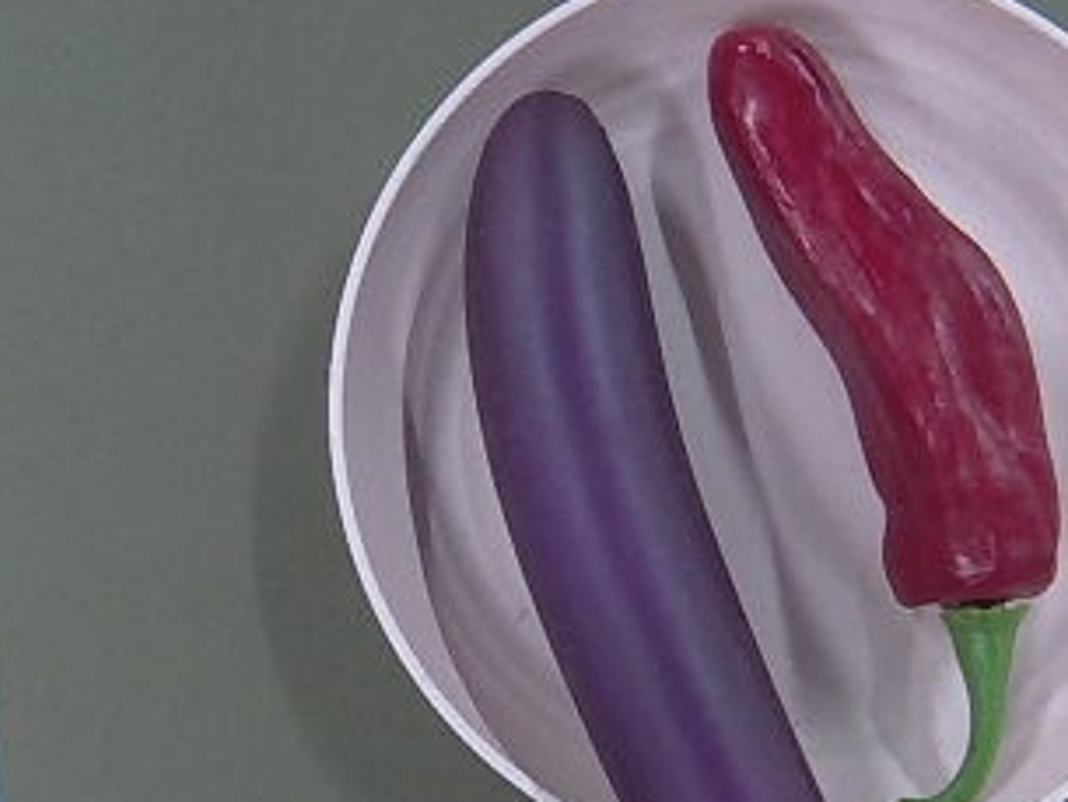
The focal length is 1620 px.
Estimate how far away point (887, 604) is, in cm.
36.7
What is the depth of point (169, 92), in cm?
37.5
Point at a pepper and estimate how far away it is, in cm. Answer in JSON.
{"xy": [901, 292], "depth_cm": 33.8}
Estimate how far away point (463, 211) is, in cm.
36.3
